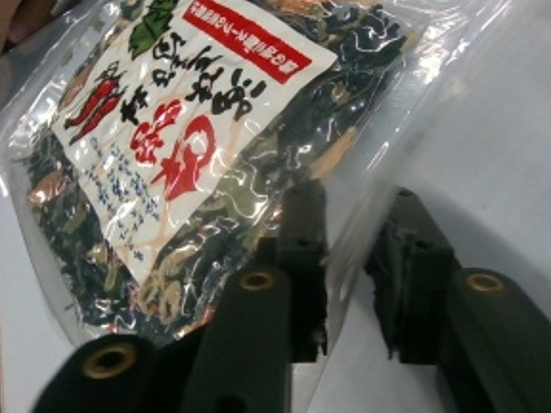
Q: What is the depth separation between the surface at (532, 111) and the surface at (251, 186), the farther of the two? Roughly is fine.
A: Just about 0.03 m.
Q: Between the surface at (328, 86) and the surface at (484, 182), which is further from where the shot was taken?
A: The surface at (328, 86), by depth.
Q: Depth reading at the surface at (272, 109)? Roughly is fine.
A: 0.13 m.
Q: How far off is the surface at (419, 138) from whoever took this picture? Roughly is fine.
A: It's 0.10 m away.
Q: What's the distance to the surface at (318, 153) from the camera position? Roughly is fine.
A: 0.12 m, roughly.
